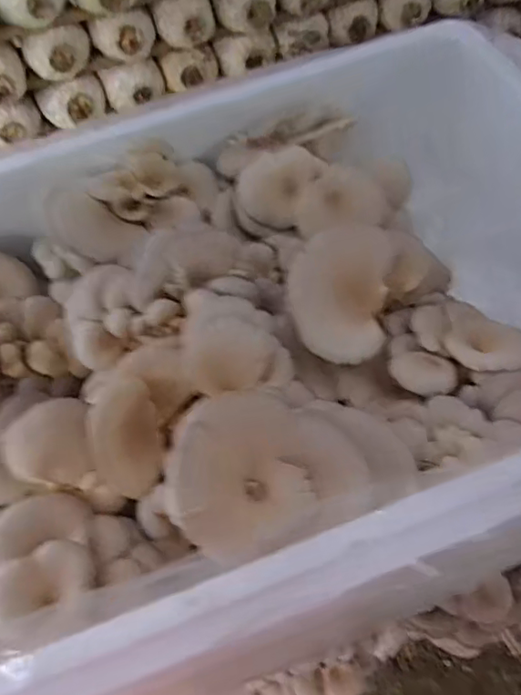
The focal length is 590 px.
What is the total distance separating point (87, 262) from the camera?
45.0cm

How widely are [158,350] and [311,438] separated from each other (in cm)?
13.3

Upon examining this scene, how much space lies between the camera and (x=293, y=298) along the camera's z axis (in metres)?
0.410

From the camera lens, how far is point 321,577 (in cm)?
29.9

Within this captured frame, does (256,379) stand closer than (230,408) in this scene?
No

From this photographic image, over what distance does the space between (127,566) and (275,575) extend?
112 mm

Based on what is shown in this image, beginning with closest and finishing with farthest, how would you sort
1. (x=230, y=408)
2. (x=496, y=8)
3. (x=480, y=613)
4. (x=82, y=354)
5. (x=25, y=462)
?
(x=230, y=408) → (x=25, y=462) → (x=82, y=354) → (x=480, y=613) → (x=496, y=8)

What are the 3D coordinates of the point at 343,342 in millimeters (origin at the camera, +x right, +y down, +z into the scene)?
(57, -3, 401)

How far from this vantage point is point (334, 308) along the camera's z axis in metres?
0.415

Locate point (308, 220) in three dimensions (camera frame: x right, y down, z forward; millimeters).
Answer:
(38, -102, 471)

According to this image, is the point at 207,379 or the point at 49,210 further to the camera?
the point at 49,210

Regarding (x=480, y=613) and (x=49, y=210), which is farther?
(x=480, y=613)

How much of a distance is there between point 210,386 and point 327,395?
0.083 m

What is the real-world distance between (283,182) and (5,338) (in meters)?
0.253

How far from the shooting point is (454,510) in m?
0.308

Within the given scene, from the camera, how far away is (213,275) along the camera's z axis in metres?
0.421

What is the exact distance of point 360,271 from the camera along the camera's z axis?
43.2 cm

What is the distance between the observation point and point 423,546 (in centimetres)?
30.5

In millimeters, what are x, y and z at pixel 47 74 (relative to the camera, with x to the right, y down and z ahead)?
(-485, -623, 1345)

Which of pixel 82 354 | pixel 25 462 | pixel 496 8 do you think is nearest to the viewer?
pixel 25 462

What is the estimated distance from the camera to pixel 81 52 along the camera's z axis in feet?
4.426

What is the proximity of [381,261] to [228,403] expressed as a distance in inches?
7.06

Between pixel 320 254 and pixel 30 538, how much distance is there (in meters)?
0.267
